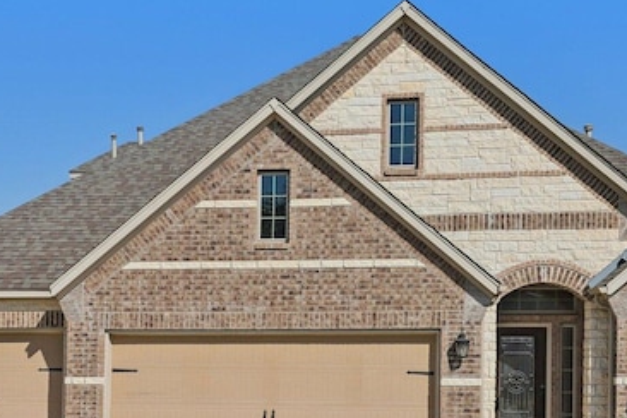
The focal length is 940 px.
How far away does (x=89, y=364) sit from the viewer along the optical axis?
16.0 meters

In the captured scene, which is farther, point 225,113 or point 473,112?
point 225,113

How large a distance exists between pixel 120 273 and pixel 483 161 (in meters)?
6.68

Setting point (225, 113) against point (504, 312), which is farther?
point (225, 113)

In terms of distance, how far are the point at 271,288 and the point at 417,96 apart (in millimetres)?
4633

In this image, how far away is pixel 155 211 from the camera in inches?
628

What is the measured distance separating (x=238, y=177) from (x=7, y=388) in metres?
5.54

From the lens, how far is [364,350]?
51.0ft

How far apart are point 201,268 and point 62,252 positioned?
10.8 ft

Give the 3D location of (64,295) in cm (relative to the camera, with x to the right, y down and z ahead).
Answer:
(-418, 146, 1614)

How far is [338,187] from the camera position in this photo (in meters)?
15.7

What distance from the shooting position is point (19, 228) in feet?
61.3

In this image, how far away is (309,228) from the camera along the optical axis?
15.7m

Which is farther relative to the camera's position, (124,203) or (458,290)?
(124,203)

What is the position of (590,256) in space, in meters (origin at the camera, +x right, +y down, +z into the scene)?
(4.90, 0.82, 16.35)

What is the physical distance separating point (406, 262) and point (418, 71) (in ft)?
13.5

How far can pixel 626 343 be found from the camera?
14852 millimetres

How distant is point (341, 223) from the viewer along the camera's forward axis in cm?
1557

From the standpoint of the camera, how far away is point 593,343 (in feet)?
52.4

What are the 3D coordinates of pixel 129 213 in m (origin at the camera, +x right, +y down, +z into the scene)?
(-3.55, 0.09, 18.60)

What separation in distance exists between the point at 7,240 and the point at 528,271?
977 cm
